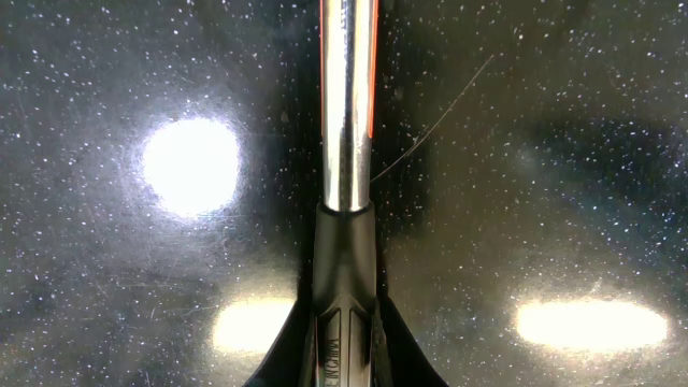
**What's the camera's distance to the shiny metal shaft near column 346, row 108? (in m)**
0.070 m

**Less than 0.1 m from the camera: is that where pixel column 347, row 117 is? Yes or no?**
Yes

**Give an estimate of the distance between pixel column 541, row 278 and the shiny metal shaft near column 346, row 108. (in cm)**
7.2 cm

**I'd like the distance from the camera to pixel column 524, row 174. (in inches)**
3.3 in

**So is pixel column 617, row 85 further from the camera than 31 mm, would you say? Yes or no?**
Yes

